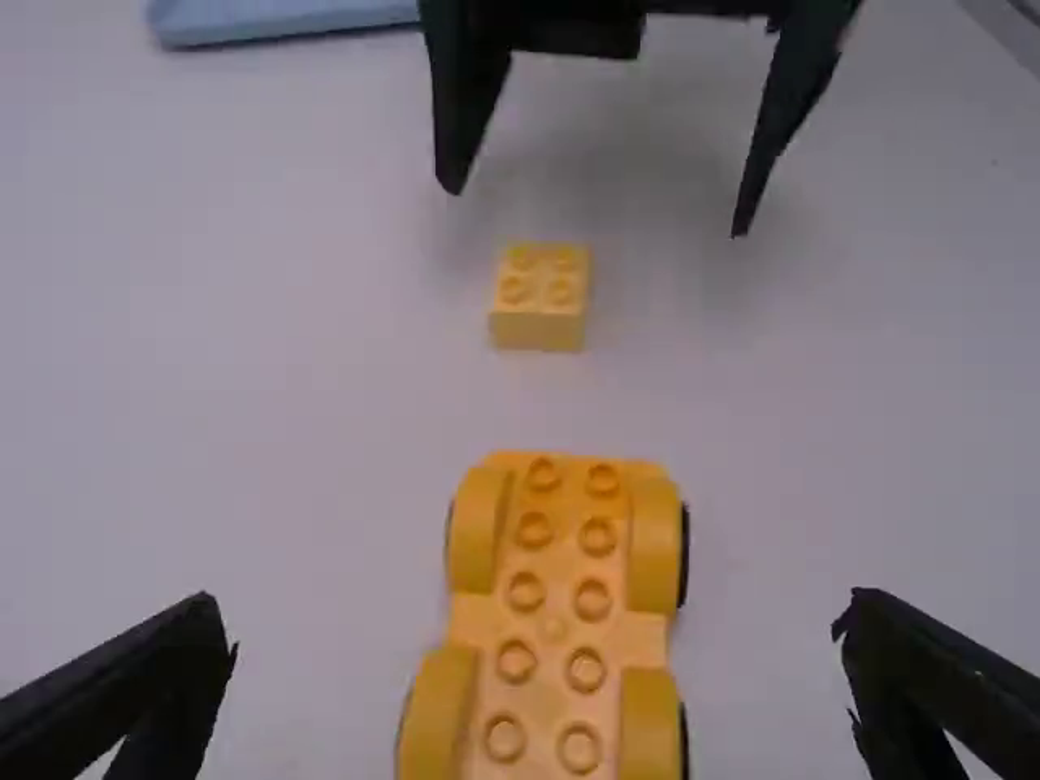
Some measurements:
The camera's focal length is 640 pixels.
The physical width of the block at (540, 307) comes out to 3.1 centimeters.
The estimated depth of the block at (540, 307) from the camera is 21.3 centimeters.
